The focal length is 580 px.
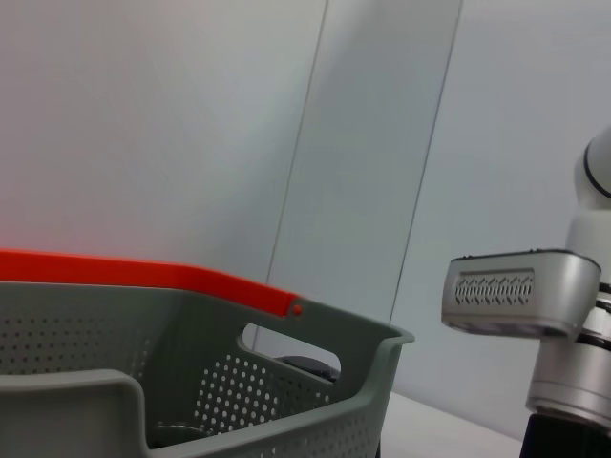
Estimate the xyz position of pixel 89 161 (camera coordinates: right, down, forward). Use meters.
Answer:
(-0.173, -0.059, 0.483)

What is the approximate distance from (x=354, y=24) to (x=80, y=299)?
0.479 m

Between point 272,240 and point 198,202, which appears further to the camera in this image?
point 272,240

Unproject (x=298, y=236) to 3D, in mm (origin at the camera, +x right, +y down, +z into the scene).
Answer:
(-1, 4, 740)

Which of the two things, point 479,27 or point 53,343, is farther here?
point 479,27

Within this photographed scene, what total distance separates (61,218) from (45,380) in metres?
0.311

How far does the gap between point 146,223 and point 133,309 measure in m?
0.081

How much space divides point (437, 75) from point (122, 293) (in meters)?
0.659

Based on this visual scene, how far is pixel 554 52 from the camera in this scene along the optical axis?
34.82 inches

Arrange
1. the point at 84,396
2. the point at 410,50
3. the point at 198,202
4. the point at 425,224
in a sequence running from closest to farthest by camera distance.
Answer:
the point at 84,396
the point at 198,202
the point at 410,50
the point at 425,224

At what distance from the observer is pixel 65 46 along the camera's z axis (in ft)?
1.462

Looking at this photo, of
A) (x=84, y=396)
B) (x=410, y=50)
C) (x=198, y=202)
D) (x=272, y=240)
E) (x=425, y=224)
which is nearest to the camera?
(x=84, y=396)

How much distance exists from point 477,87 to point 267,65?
1.484 feet

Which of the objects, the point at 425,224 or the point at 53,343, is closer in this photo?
the point at 53,343

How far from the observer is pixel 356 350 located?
46.9cm

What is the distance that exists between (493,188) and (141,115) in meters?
0.608

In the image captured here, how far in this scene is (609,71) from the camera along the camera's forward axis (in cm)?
84.4

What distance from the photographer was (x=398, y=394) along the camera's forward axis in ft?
3.274

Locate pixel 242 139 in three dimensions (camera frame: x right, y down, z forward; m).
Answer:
(-0.061, -0.100, 0.620)

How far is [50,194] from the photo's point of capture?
0.462 m

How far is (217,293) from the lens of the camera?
55.5cm

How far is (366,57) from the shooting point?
0.773m

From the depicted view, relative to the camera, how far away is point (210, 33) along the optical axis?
1.818 feet
